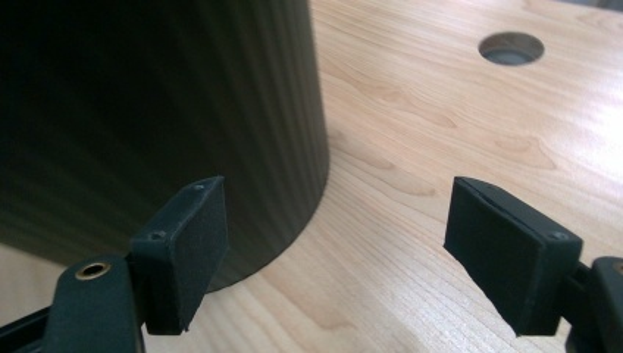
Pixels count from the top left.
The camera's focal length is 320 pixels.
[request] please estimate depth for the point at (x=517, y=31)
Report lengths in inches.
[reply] 11.2 in.
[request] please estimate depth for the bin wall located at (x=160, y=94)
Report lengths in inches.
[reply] 3.9 in.
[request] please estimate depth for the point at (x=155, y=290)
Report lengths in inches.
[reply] 2.6 in.
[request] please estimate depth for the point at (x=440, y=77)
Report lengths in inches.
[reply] 10.6 in.
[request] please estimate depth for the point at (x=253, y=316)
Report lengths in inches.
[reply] 7.3 in.
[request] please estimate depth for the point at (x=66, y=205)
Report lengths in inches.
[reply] 4.4 in.
